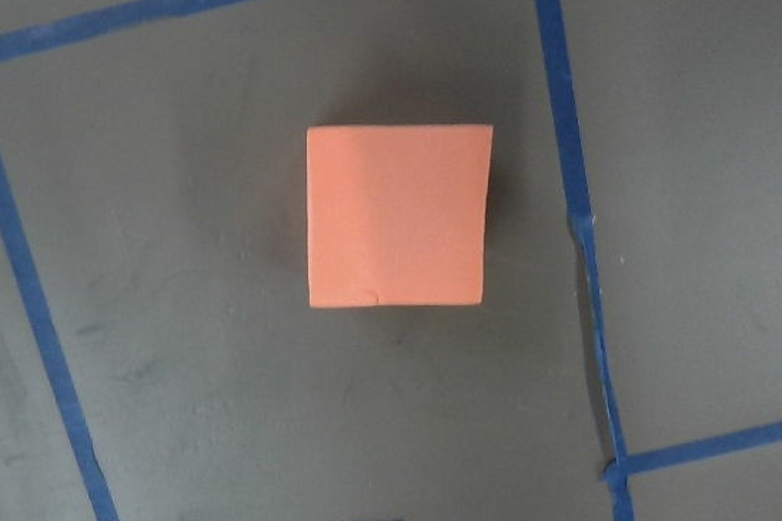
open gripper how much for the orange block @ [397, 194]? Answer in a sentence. Side to side, the width of the orange block @ [397, 194] is about 59mm.
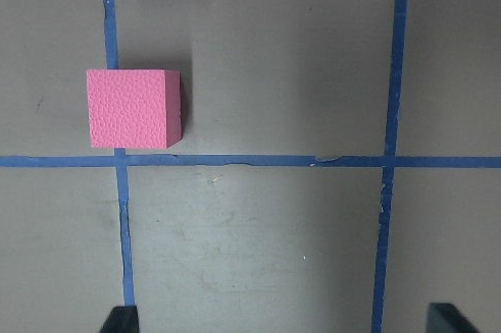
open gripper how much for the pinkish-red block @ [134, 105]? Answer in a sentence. Side to side, the width of the pinkish-red block @ [134, 105] is about 72mm.
